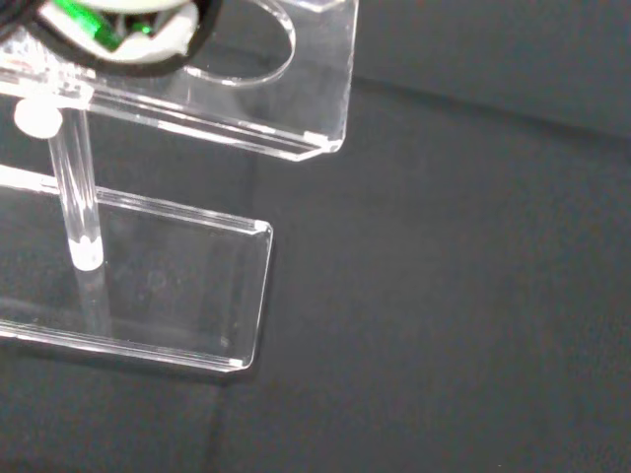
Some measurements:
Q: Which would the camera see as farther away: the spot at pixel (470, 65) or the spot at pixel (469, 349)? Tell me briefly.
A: the spot at pixel (470, 65)
